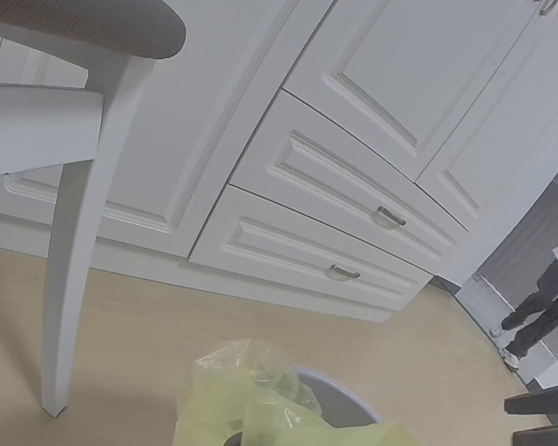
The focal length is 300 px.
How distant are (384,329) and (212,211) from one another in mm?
800

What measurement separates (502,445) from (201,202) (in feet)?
4.344

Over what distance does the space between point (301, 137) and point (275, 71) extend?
12.2 cm

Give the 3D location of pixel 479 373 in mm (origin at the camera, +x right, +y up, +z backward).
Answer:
(1037, -708, -1242)

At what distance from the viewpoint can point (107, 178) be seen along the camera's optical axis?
0.604 feet

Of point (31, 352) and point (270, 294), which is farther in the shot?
point (270, 294)

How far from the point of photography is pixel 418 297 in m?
1.656

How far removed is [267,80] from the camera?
0.460m

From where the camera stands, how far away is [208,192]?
52.9 centimetres

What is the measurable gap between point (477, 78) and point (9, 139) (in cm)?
78.4

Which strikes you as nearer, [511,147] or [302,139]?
[302,139]

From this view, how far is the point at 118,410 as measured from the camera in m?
0.327

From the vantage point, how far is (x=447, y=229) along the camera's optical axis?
2.747 feet

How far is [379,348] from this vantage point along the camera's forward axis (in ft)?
2.907

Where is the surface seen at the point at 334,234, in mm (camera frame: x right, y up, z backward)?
(126, -23, -690)

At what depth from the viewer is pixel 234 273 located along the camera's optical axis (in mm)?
658

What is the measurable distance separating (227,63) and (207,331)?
1.562 feet

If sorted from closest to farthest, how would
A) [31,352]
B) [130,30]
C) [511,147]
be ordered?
[130,30]
[31,352]
[511,147]

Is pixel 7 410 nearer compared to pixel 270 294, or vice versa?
pixel 7 410

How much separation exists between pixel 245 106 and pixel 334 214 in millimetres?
303

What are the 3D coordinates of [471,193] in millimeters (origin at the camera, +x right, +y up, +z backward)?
(543, 100, -791)

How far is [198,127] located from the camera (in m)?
0.463

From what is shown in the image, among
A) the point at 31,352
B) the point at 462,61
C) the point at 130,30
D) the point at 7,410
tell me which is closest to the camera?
the point at 130,30
